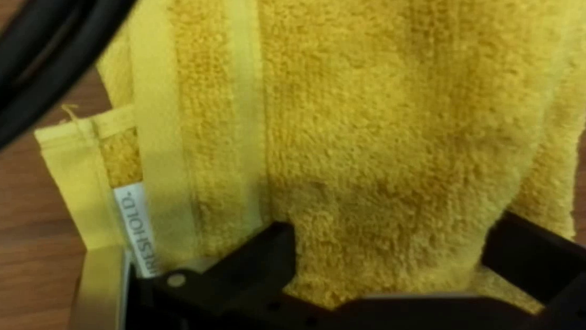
The nearer to the camera, of the surface at <175, 21> and the surface at <38, 176>, is the surface at <175, 21>.
In camera coordinates, the surface at <487, 25> has a depth of 11.8cm.
Of the surface at <55, 239> and the surface at <357, 221>, the one farther from the camera is the surface at <55, 239>.
Seen from the camera, the surface at <193, 107> lies at a depth of 12.8cm.
The scene depth at the surface at <398, 190> is 13.5cm.
